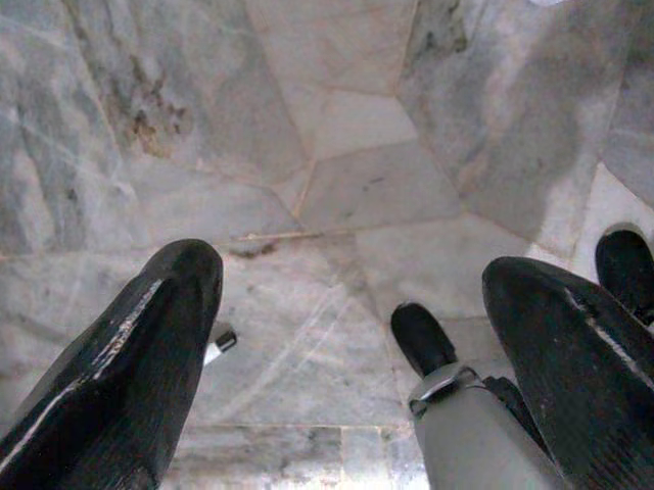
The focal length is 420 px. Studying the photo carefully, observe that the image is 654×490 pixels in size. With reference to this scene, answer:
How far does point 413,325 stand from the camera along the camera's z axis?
62.3 cm

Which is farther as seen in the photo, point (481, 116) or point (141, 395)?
point (481, 116)

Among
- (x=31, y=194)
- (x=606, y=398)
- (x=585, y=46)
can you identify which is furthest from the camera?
(x=31, y=194)

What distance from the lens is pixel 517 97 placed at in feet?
2.036

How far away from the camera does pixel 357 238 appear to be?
662 mm

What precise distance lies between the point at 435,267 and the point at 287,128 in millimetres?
327

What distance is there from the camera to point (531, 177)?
2.034 feet

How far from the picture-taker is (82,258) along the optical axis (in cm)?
74.7

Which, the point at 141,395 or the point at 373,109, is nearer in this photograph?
the point at 141,395

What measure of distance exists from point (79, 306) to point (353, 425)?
529 millimetres

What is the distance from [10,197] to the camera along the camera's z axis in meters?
0.775

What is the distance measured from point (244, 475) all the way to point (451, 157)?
2.026 ft

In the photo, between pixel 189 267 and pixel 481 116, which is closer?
pixel 189 267

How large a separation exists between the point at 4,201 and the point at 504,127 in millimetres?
891

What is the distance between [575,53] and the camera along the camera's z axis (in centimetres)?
60.7

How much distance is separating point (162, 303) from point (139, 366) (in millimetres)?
12

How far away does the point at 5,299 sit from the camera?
778mm

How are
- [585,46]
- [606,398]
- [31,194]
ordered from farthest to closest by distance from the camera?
[31,194] > [585,46] > [606,398]

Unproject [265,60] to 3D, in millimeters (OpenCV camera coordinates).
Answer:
(-108, -305, 686)

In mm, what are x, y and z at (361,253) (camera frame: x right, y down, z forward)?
(49, 14, 661)

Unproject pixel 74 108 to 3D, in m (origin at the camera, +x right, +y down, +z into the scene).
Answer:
(-0.464, -0.247, 0.749)

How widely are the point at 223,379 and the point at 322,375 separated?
0.561 ft

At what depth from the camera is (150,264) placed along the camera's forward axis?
82mm
